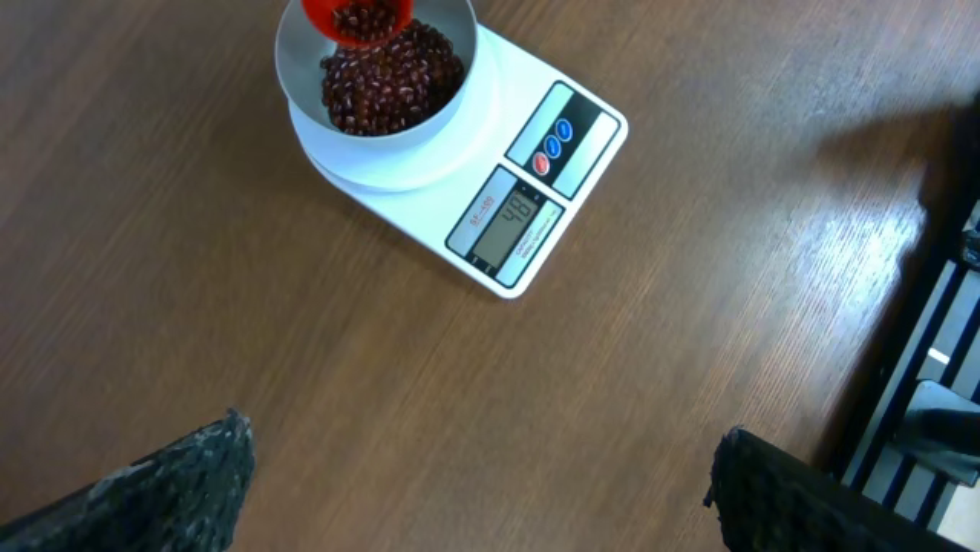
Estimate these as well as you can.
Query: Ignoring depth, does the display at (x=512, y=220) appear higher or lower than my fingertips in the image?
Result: higher
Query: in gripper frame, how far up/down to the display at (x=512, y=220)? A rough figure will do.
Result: down: 4 cm
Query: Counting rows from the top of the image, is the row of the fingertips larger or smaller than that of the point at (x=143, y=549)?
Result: smaller
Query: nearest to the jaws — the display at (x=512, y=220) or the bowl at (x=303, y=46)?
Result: the display
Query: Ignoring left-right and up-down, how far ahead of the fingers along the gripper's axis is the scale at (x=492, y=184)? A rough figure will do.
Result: 26 cm
